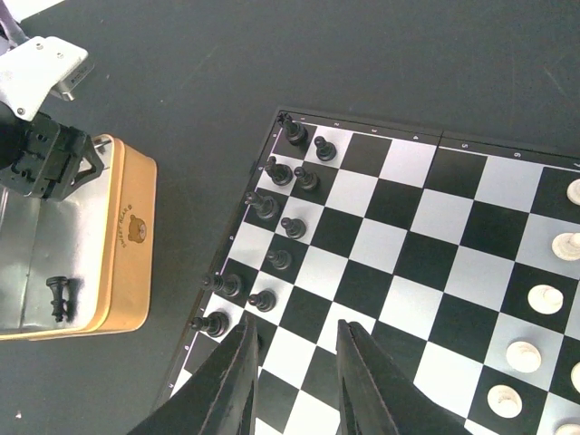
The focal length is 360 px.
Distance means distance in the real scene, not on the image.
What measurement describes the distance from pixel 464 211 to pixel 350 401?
0.182 m

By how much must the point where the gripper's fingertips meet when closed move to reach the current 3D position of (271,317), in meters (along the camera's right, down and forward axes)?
(-0.014, 0.039, 0.165)

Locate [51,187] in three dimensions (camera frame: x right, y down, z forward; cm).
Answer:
(-19.8, -2.7, 29.6)

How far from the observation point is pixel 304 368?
9.46 inches

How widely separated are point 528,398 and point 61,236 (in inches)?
17.86

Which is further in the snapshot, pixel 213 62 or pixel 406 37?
pixel 213 62

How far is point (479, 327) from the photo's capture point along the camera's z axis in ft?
0.677

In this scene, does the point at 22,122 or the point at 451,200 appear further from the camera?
the point at 22,122

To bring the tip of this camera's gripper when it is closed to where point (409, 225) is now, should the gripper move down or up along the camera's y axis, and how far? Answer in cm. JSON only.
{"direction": "up", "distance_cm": 2.9}

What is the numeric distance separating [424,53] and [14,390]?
51.5 cm

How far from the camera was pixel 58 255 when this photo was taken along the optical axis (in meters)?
0.400

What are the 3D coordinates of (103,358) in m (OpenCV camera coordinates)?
(-0.173, 0.132, 0.333)

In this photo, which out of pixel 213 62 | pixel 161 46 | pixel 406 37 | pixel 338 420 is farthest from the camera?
pixel 161 46

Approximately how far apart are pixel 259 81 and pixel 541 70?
234 millimetres

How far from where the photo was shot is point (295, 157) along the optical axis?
29.1 centimetres

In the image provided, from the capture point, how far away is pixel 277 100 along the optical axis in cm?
33.5

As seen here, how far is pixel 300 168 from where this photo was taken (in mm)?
261

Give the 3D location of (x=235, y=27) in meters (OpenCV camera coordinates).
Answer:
(-0.057, -0.211, 0.390)

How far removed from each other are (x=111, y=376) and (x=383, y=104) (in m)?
0.341

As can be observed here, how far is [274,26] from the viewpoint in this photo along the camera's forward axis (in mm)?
366

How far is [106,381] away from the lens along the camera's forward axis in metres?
0.324

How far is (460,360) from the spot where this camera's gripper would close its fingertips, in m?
0.156

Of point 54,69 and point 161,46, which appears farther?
point 161,46

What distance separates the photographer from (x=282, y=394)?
24.1 centimetres

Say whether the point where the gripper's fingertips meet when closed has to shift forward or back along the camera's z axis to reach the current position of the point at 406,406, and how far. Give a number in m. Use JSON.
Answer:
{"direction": "back", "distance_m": 0.041}

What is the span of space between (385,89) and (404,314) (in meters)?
0.182

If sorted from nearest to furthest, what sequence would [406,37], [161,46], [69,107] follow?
[406,37] < [161,46] < [69,107]
